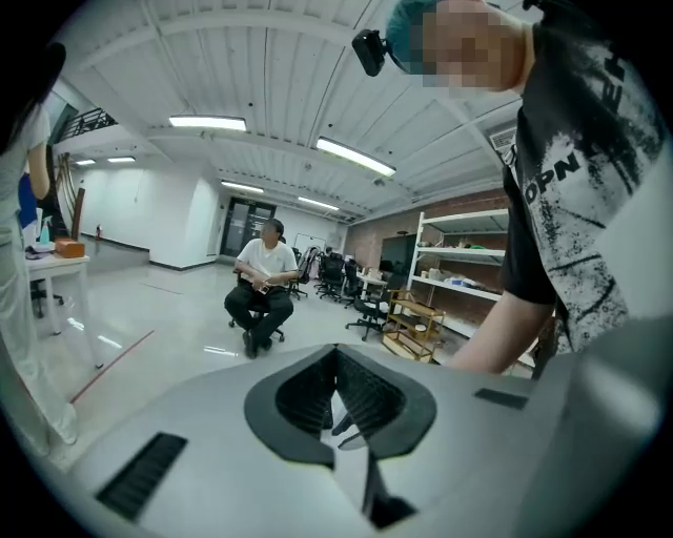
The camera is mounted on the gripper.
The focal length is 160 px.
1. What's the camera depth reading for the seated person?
1.45 m.
